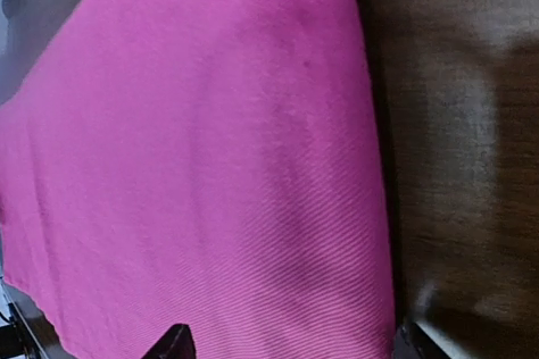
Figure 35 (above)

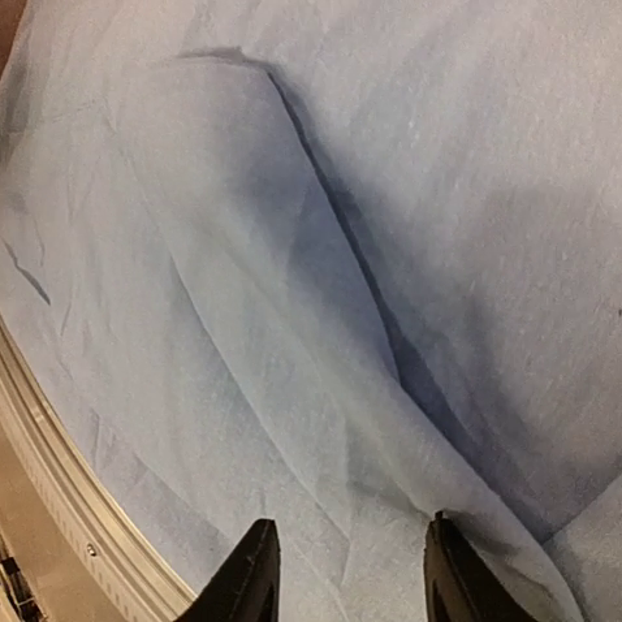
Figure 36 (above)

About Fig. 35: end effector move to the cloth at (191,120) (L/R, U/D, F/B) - Left 0.036 m, then up 0.039 m, then forward 0.064 m.
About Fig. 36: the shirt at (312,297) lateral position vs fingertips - Left 0.010 m.
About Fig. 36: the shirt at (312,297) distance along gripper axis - 0.043 m.
